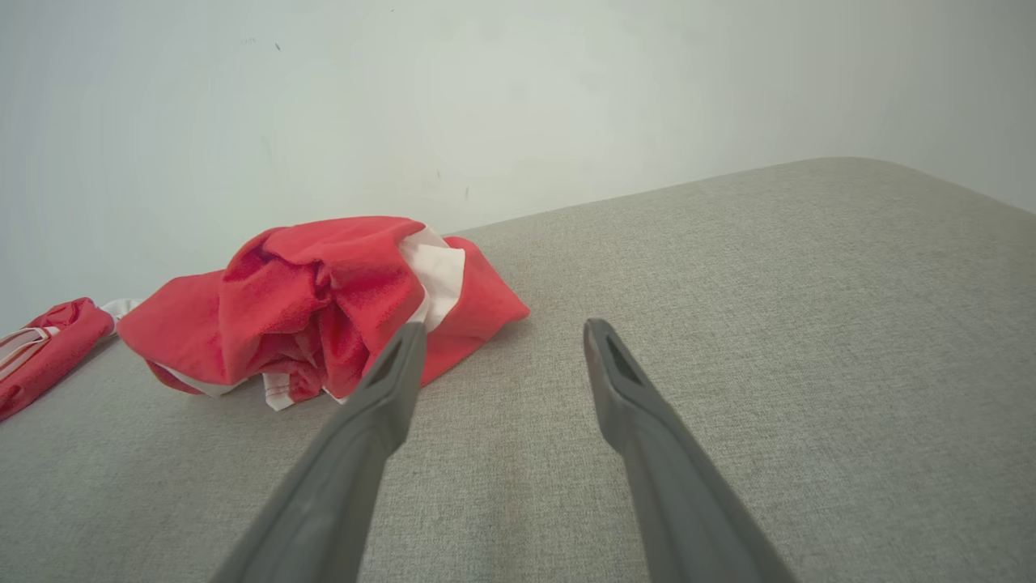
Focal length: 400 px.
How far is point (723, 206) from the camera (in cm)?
35.4
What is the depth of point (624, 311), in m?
0.254
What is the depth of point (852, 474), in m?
0.153
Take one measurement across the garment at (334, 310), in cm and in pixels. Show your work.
Physical size ≈ 21.1 cm
Edges: (126, 342), (504, 284)
Size in pixels = √((504 − 126)² + (342 − 284)²) = 382 px
